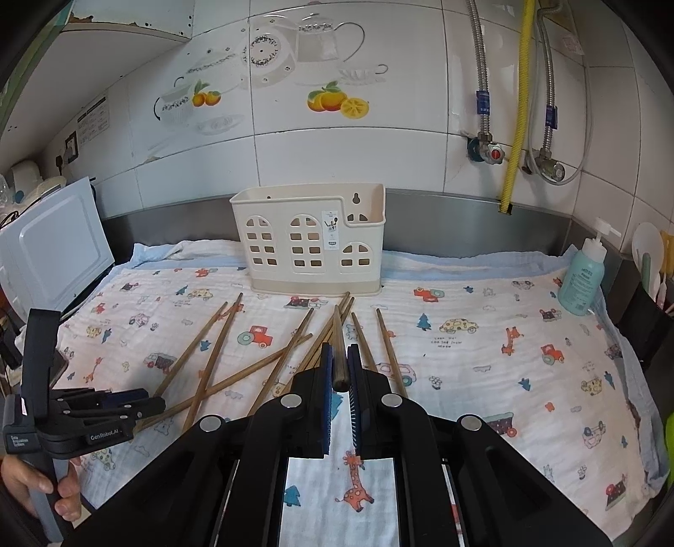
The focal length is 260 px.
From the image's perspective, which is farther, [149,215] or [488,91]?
[149,215]

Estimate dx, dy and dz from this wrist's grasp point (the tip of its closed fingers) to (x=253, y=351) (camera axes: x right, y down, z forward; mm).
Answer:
(-96, 38, 152)

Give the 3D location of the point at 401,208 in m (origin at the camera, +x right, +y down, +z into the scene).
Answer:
(0.109, -0.131, 0.414)

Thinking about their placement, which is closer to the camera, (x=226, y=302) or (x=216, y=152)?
(x=226, y=302)

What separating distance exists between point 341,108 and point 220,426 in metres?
0.438

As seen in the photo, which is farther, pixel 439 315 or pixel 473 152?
pixel 473 152

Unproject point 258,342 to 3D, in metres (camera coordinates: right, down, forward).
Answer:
(-0.092, 0.066, 0.292)

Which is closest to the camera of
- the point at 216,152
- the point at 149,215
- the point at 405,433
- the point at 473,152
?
the point at 405,433

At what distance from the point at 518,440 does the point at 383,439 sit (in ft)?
0.673

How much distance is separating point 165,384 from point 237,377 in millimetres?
94

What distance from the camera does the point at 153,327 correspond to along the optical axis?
1.019 ft

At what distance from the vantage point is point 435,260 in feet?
1.416

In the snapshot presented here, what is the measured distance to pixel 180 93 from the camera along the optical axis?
32.8 cm

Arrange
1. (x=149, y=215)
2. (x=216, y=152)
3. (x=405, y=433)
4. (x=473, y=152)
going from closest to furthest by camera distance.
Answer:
(x=405, y=433), (x=473, y=152), (x=216, y=152), (x=149, y=215)

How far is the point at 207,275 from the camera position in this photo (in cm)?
41.8

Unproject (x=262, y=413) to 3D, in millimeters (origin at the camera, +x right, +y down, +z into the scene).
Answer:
(-23, 40, 73)

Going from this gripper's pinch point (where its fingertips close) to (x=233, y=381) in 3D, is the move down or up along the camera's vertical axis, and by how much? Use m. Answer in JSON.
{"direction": "down", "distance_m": 0.062}

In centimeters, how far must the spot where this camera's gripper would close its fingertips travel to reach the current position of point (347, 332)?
17.6

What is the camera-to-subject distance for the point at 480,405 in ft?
0.675

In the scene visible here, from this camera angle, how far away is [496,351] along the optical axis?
257mm

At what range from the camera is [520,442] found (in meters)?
0.161

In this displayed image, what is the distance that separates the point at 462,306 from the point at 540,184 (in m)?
0.316

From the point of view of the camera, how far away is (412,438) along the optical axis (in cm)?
6.3

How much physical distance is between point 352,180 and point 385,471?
1.369 feet

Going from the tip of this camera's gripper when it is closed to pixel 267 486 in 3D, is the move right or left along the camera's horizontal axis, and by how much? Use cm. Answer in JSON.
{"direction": "left", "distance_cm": 1.7}

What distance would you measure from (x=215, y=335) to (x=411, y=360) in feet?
0.781

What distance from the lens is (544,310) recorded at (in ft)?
0.997
